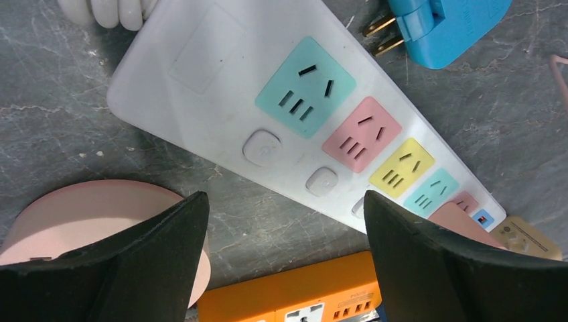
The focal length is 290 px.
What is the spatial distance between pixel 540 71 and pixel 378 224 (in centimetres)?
18.7

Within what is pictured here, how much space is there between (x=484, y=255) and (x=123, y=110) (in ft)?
0.389

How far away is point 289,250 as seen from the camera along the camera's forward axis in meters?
0.231

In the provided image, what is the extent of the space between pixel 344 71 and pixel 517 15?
134 millimetres

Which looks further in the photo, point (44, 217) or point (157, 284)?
point (44, 217)

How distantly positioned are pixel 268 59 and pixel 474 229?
17.7 cm

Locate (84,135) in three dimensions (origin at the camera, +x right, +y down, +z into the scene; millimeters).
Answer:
(-94, -12, 132)

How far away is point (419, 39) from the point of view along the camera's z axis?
0.140 metres

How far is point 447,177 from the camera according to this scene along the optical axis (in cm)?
18.9

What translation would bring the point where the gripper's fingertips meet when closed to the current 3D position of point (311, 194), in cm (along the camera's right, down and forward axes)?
(1.4, -0.1, 0.8)

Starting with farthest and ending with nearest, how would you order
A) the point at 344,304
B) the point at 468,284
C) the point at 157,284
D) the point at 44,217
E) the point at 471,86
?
the point at 344,304 > the point at 471,86 > the point at 44,217 > the point at 157,284 > the point at 468,284

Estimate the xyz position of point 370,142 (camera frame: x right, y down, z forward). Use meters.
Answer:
(0.042, -0.010, 0.149)

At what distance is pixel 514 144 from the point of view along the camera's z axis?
0.248 metres

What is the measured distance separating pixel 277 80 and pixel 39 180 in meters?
0.124

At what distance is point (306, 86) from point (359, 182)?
0.070 metres

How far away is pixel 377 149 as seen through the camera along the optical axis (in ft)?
0.504

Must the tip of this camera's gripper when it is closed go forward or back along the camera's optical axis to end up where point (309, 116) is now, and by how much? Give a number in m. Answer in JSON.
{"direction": "back", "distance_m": 0.021}

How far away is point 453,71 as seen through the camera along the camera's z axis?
0.591 ft

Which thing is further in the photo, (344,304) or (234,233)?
(344,304)

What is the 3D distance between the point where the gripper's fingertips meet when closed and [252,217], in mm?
55

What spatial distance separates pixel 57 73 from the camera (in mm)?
115

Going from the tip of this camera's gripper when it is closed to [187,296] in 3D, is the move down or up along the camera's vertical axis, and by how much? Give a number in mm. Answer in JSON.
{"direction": "down", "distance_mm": 37}

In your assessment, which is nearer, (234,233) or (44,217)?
(44,217)

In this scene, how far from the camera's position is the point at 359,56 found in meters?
0.119

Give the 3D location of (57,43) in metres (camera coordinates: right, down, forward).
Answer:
(-0.089, -0.045, 0.110)

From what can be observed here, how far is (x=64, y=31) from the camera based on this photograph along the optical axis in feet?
0.357

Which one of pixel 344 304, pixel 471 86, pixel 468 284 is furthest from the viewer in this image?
pixel 344 304
